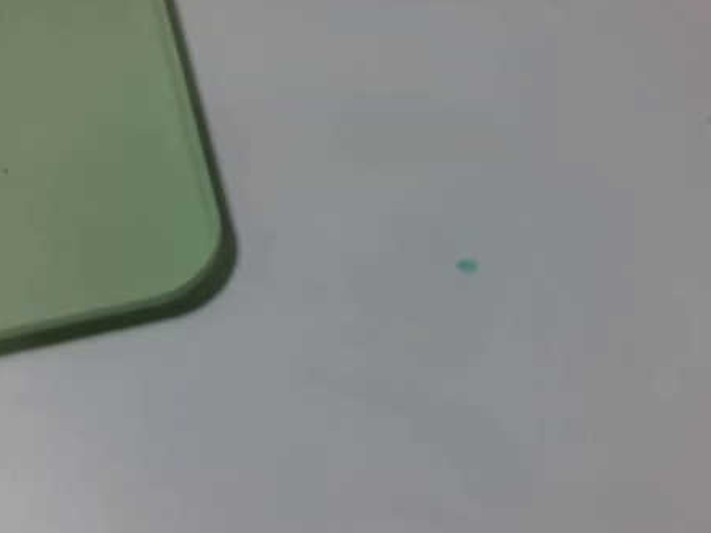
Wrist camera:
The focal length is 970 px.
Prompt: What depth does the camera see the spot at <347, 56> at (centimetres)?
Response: Estimated at 46.6 cm.

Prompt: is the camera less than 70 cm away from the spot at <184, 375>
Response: Yes.

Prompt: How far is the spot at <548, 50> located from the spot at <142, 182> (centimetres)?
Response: They're about 20.7 cm apart.

